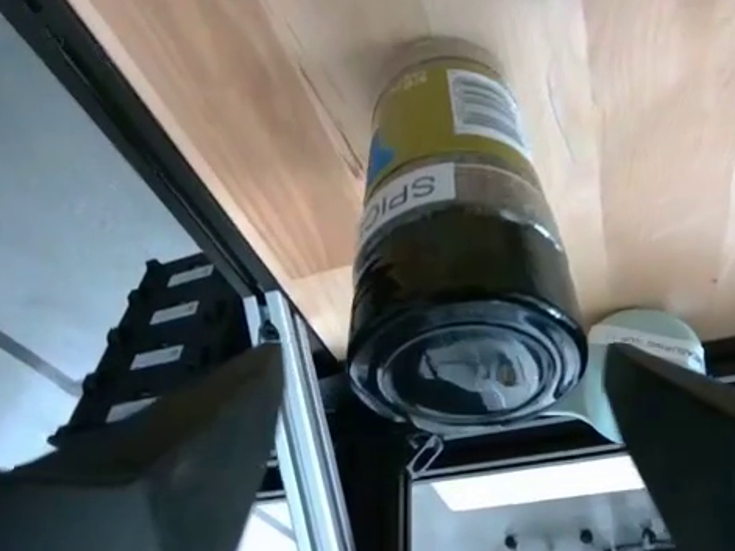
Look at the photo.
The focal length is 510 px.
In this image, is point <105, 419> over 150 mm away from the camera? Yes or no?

yes

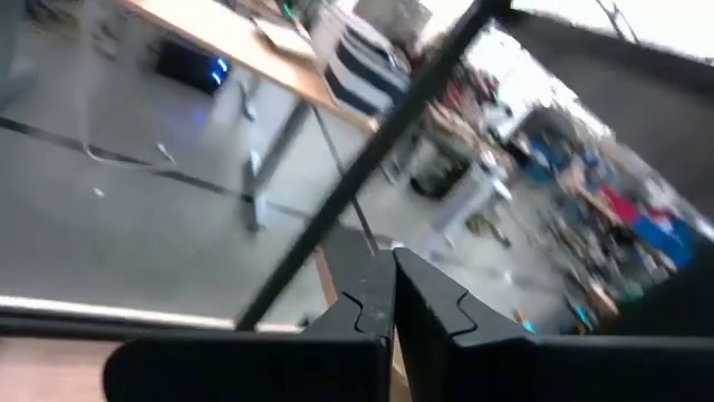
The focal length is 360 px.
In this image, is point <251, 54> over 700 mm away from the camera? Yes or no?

yes

